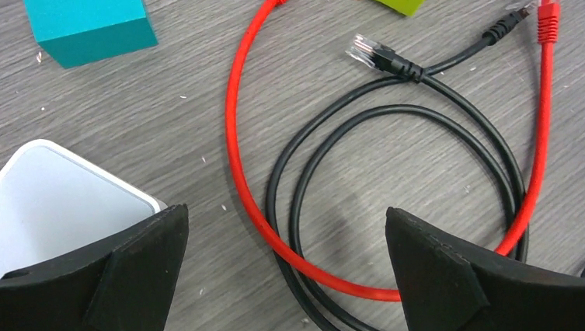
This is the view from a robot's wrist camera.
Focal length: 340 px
the point at (x=411, y=40) depth from viewpoint = 8.1 inches
the point at (x=167, y=134) camera distance = 6.9 inches
the point at (x=388, y=40) / the point at (x=108, y=92) distance = 6.4 inches
the point at (x=441, y=167) to the point at (x=510, y=162) straight line = 1.7 inches
Distance (the point at (x=167, y=134), the point at (x=411, y=40)) = 6.0 inches
